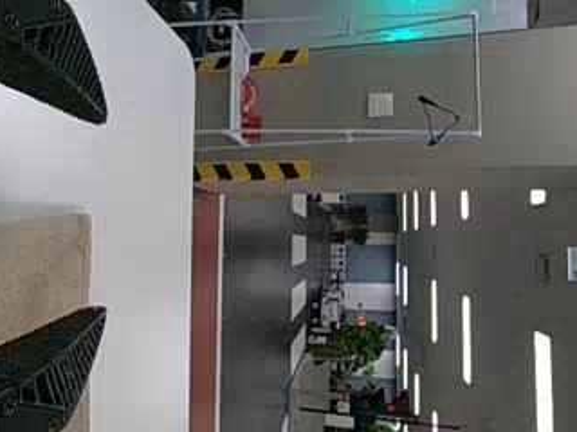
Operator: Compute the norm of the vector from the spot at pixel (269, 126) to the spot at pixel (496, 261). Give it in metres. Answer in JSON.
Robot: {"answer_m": 3.91}
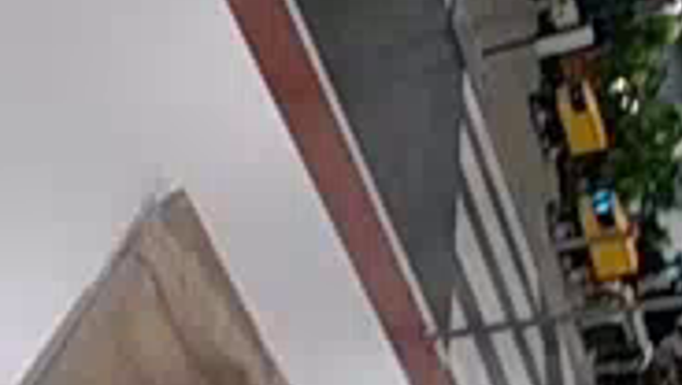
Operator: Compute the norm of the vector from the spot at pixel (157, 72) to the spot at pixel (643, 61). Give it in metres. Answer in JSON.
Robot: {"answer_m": 12.11}
